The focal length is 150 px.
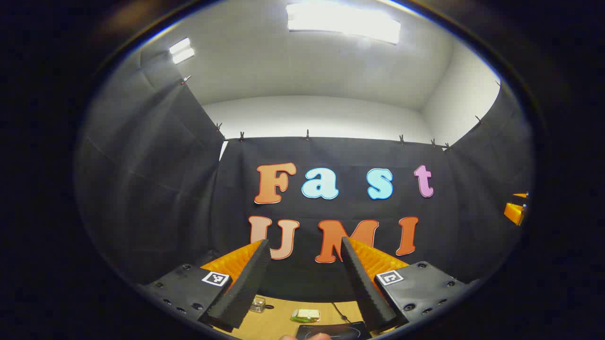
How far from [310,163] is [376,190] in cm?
45.5

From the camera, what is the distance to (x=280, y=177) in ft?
3.043

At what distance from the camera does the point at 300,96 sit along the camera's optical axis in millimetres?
2117

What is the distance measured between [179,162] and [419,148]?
5.287ft

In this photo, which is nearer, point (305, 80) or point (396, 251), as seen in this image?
point (396, 251)

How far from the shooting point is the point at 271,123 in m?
1.970

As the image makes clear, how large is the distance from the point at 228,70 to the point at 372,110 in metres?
2.322

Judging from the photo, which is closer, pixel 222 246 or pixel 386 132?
pixel 222 246

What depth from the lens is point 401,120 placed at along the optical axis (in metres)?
1.744

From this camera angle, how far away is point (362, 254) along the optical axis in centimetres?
10.5

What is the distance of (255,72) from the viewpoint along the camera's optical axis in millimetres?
1681

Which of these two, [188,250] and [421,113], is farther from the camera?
[421,113]

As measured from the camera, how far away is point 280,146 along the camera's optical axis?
108.5cm

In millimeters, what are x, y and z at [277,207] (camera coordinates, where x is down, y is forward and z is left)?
(236, 832, 145)

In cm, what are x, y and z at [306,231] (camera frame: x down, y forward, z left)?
(36.7, 74.5, -2.3)

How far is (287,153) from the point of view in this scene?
103.3cm

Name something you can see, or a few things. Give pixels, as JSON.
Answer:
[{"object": "wooden table", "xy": [279, 321]}, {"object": "small glass jar", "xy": [257, 304]}, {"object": "black flat induction cooktop", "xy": [332, 329]}, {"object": "little dish", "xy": [306, 315]}]

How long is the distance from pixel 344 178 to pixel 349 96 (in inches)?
74.63
